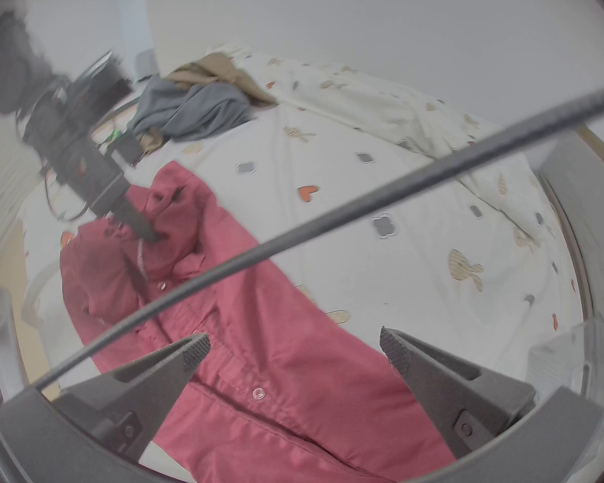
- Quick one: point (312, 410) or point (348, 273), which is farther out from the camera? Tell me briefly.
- When point (348, 273) and point (312, 410) are compared by camera distance, the farther is point (348, 273).
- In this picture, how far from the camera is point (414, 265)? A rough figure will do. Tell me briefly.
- Point (414, 265) has a depth from the camera of 10 inches.
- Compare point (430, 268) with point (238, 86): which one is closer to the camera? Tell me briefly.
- Checking point (430, 268) against point (238, 86), the one with less depth is point (430, 268).
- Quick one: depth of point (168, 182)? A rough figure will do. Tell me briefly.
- The camera sees point (168, 182) at a depth of 10 inches.
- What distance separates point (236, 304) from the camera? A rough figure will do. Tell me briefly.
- Relative to the camera, point (236, 304) sits at a depth of 8 inches.
